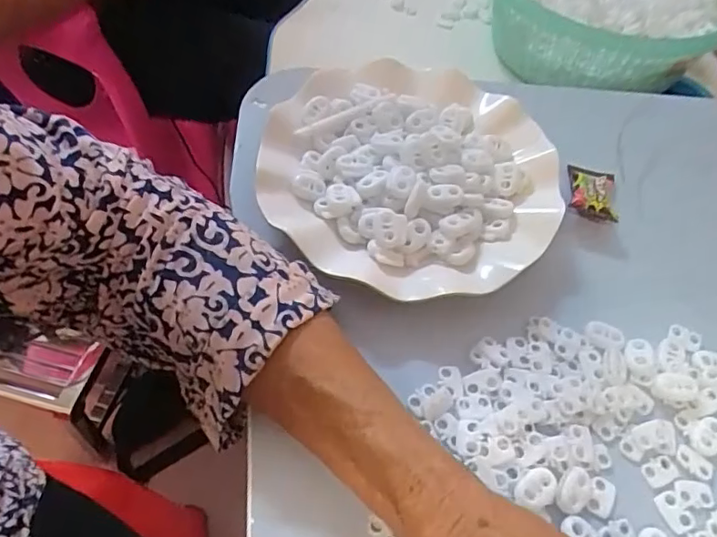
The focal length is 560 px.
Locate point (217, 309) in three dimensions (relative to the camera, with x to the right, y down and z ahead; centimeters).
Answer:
(-6.3, 1.9, 25.1)

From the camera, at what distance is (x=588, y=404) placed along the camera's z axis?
0.963 feet

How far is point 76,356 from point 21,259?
68.8cm

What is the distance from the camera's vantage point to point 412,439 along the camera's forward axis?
0.724 feet

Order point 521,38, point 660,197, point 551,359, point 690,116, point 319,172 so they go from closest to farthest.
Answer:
point 551,359
point 319,172
point 660,197
point 690,116
point 521,38

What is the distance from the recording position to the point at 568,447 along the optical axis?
0.279 metres

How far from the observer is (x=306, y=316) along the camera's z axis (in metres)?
0.251

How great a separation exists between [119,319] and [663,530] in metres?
0.285

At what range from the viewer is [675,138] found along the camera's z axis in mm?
412

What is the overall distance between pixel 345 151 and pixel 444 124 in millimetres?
68

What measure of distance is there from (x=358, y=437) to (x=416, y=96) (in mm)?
253

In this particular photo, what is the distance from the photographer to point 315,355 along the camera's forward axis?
24.0 cm

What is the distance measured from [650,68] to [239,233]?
0.409 meters

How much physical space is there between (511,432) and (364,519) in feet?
0.268

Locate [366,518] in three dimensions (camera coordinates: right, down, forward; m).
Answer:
(0.004, 0.114, 0.255)

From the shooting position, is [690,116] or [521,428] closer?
[521,428]

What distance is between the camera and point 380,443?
21.8cm

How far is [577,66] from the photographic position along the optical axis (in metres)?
0.497

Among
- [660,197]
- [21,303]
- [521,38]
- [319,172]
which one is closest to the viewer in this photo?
[21,303]

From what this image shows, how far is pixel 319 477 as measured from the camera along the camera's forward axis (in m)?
0.262

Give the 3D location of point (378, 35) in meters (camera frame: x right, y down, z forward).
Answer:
(0.026, -0.310, 0.746)

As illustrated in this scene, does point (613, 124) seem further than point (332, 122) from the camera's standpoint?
Yes

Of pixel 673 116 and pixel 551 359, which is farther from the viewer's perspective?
pixel 673 116
